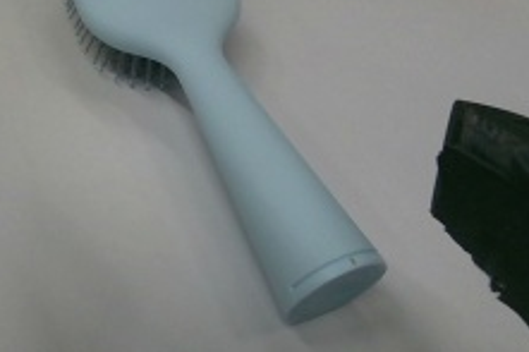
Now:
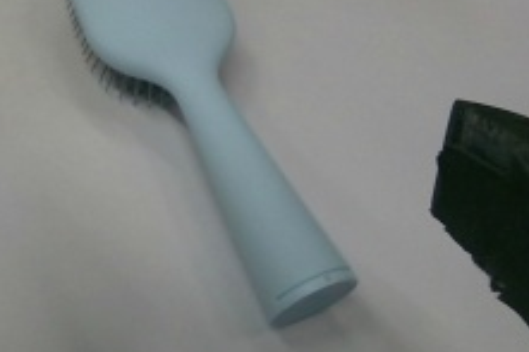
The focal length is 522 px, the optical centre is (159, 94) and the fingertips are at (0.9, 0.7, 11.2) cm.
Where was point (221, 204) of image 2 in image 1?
[228, 187]
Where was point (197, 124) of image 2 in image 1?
[202, 103]
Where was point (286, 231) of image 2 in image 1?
[302, 210]
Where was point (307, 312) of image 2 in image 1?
[328, 305]
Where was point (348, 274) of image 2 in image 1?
[375, 257]
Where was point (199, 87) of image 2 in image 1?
[204, 65]
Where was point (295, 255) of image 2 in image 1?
[314, 237]
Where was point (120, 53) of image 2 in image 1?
[117, 30]
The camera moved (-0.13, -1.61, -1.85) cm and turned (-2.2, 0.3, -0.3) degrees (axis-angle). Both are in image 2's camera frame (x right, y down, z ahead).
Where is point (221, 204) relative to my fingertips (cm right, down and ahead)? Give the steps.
Match in image 1: (228, 187)
Lens distortion: small
With the camera's turn undone = (228, 187) rotated by (2.2, -0.3, 0.3) degrees = (224, 167)
Disparity in y = 167 - 204 = -37 px
Pixels from centre = 167 - 94 = 73 px
Depth = (focal length × move down - pixels from centre × move ahead) / disparity = (522 × (-1.61) - 73 × (-1.85)) / (-37) = (-840.42 - (-135.05)) / (-37) = -705.37 / (-37) = 19.1 cm
Right of the camera = (x - centre x) × depth / focal length = (221 - 159) × 19.1 / 522 = 2.3 cm
Down from the camera = (y - centre y) × depth / focal length = (204 - 94) × 19.1 / 522 = 4.0 cm
Offset = (right, down, depth) - fingertips = (2.3, 4.0, 19.1) - (0.9, 0.7, 11.2) = (1.4, 3.3, 7.9) cm
Between the fingers? no
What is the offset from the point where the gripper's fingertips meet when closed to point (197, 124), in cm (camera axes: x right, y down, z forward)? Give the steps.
Match in image 1: (202, 103)
Lens distortion: small
With the camera's turn undone = (202, 103) rotated by (2.2, -0.3, 0.3) degrees = (199, 83)
Disparity in y = 83 - 124 = -41 px
Pixels from centre = 83 - 94 = -11 px
Depth = (focal length × move down - pixels from centre × move ahead) / disparity = (522 × (-1.61) - (-11) × (-1.85)) / (-41) = (-840.42 - 20.35) / (-41) = -860.77 / (-41) = 21.0 cm
Right of the camera = (x - centre x) × depth / focal length = (197 - 159) × 21.0 / 522 = 1.5 cm
Down from the camera = (y - centre y) × depth / focal length = (124 - 94) × 21.0 / 522 = 1.2 cm
Offset = (right, down, depth) - fingertips = (1.5, 1.2, 21.0) - (0.9, 0.7, 11.2) = (0.6, 0.5, 9.8) cm
Between the fingers? no
